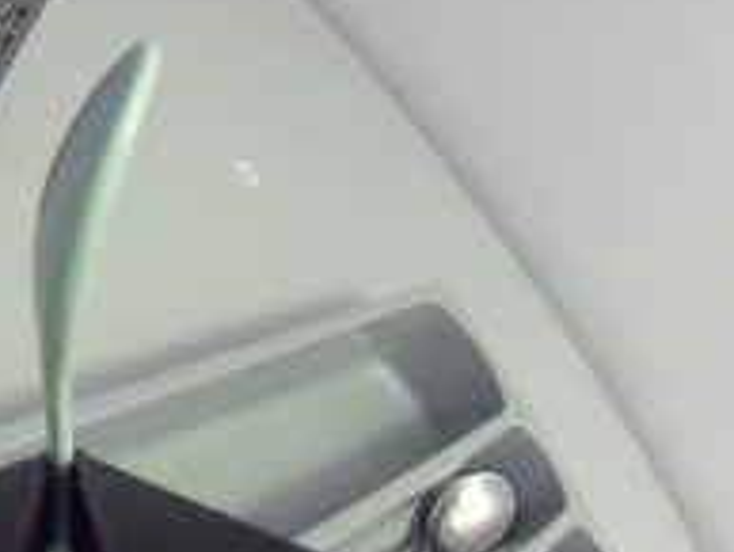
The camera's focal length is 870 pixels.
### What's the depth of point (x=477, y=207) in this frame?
Maybe 779 mm.

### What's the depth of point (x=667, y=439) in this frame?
Maybe 706 mm.

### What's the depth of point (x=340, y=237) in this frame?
Maybe 579 mm.

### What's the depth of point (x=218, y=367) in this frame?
Maybe 353 mm.

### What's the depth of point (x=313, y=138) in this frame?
Maybe 642 mm.

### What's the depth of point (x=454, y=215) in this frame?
Maybe 720 mm.

